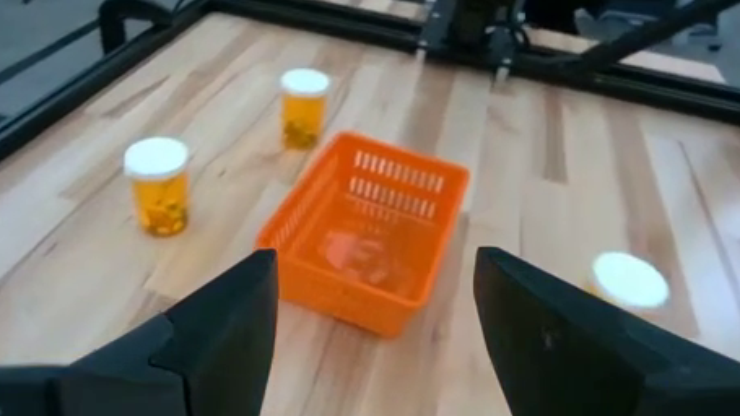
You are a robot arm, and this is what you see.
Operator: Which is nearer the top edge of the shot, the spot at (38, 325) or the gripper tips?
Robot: The gripper tips
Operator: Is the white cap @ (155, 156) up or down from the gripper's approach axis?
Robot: Down
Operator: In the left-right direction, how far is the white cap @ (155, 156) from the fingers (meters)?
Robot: Left by 0.140 meters
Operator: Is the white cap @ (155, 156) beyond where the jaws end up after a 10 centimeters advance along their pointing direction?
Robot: Yes
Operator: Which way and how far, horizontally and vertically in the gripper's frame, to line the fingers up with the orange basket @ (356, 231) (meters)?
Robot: Right by 0.008 meters, down by 0.131 meters
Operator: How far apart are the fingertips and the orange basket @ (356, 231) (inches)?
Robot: 12.7 inches
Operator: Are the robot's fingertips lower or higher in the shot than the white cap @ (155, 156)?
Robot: Lower
